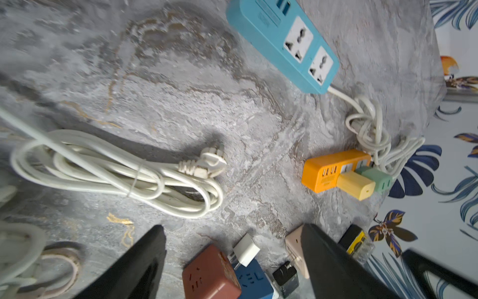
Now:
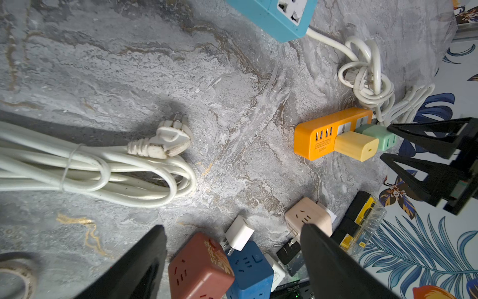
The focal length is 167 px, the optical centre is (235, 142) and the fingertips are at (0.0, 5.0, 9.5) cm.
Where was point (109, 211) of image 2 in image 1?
[146, 216]
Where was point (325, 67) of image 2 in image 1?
[335, 114]
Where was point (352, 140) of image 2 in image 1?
[353, 180]
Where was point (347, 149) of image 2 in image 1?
[348, 187]
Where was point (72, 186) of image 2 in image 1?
[136, 194]
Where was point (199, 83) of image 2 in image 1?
[237, 119]
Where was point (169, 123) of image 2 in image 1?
[213, 150]
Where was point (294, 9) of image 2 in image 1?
[320, 73]
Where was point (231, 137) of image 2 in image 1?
[253, 164]
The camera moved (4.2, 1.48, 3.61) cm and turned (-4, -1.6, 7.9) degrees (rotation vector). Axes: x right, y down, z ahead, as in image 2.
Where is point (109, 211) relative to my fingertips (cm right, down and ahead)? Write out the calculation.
Match in image 1: (146, 216)
Lens distortion: small
With the camera's turn undone = (146, 216) rotated by (4, 1.6, -7.9) degrees = (164, 212)
Parallax in x = 164 − 109 = 55 px
Pixels from centre = 164 − 235 = -71 px
Depth = (focal length × move right − pixels from centre × move ahead) / parallax = (167 × 4.2 − (-71) × 3.61) / 55 = (701.4 − (-256.31)) / 55 = 957.71 / 55 = 17.4 cm
Right of the camera ≈ -13.2 cm
Down from the camera ≈ 6.8 cm
Offset = (right, down, depth) − fingertips = (-13.2, 6.8, 17.4) − (0.0, 5.0, 9.5) = (-13.2, 1.8, 7.9) cm
Between the fingers? no
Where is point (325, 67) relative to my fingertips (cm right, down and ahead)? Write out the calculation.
Match in image 1: (335, 114)
Lens distortion: small, but non-square pixels can throw off triangulation
Depth ≈ 25.3 cm
Right of the camera ≈ 13.6 cm
Down from the camera ≈ -10.6 cm
Offset = (right, down, depth) − fingertips = (13.6, -10.6, 25.3) − (0.0, 5.0, 9.5) = (13.6, -15.6, 15.8) cm
Between the fingers? no
